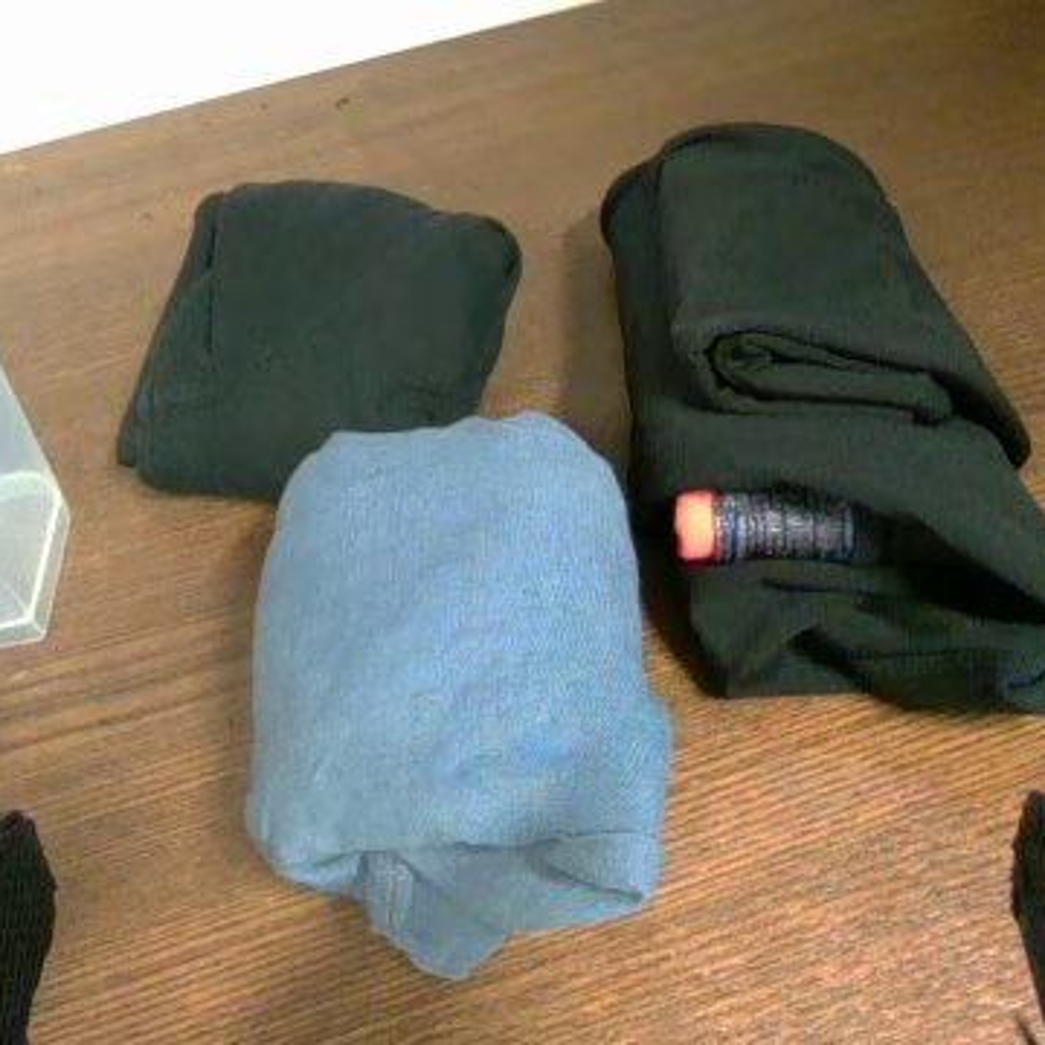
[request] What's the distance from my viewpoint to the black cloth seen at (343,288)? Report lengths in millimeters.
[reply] 302 mm
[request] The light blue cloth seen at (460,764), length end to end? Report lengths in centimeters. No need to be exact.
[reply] 13 cm
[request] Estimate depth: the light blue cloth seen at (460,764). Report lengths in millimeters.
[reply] 183 mm
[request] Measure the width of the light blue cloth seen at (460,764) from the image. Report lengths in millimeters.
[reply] 89 mm
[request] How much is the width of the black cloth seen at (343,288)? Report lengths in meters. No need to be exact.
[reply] 0.11 m
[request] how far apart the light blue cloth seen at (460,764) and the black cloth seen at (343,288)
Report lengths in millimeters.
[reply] 175 mm
